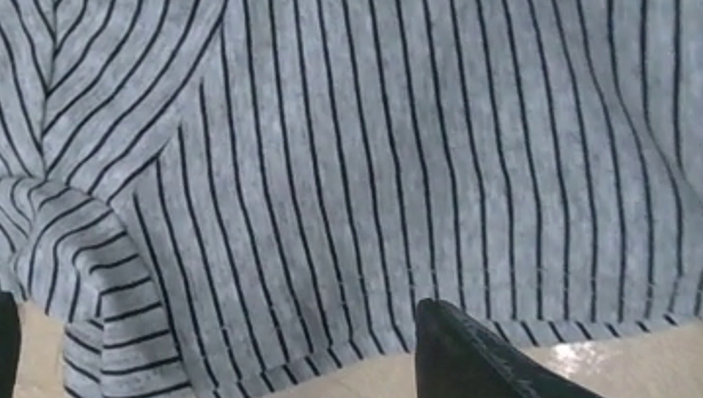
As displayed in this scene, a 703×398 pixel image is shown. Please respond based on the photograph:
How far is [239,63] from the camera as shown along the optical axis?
0.207 m

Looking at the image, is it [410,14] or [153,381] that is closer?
[410,14]

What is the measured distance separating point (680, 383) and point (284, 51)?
0.129m

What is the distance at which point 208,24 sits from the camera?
0.205 metres

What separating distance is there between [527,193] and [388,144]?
0.035m

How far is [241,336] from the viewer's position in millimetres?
223

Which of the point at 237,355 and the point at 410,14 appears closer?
the point at 410,14

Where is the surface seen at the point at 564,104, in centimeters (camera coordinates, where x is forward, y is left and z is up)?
(20.2, -4.9, 2.2)

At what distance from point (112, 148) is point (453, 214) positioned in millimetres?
88

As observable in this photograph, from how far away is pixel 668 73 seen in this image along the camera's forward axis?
7.69 inches

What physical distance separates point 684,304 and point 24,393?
0.177 metres

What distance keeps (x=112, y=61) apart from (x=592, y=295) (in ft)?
0.433

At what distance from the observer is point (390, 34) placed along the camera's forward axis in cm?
20.5

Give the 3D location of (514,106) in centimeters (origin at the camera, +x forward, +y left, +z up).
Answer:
(20.5, -3.8, 2.2)

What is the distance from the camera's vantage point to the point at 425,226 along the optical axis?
0.696ft

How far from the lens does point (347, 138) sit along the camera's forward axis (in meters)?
0.211

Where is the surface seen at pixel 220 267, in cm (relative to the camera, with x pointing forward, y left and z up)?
(21.9, 3.5, -1.8)

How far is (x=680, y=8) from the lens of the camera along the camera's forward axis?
0.191m

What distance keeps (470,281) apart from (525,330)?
0.063 ft

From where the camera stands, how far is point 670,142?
20.1 cm
